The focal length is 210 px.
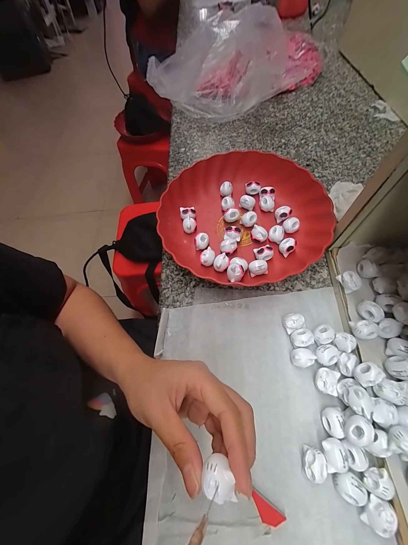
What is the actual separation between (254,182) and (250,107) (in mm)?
283

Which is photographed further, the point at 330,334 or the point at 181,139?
the point at 181,139

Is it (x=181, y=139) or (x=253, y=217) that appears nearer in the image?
(x=253, y=217)

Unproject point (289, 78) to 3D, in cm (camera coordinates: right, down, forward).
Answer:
(21.5, -48.7, 53.8)

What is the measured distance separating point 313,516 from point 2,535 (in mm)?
250

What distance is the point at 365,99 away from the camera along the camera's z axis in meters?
0.529

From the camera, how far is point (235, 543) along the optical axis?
195 millimetres

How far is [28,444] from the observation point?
16.2cm

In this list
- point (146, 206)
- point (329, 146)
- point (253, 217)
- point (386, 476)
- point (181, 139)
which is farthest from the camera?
point (146, 206)

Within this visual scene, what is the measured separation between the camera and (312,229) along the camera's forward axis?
0.325m

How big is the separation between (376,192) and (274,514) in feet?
1.058

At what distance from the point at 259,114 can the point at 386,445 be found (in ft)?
2.130

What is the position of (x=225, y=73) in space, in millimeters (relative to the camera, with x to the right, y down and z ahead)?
(58, -538, 579)

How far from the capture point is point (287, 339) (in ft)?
0.884

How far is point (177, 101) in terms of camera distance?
21.99 inches

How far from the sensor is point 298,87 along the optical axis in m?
0.580

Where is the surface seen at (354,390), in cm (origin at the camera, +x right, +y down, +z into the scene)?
(14.8, 11.6, 21.0)

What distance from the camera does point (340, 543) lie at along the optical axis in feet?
0.628

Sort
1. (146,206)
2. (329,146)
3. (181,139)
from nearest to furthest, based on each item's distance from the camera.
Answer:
(329,146), (181,139), (146,206)

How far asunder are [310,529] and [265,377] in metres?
0.127

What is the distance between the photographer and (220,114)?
510 millimetres

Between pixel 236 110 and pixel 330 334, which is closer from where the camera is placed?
pixel 330 334

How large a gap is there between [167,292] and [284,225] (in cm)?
20.9
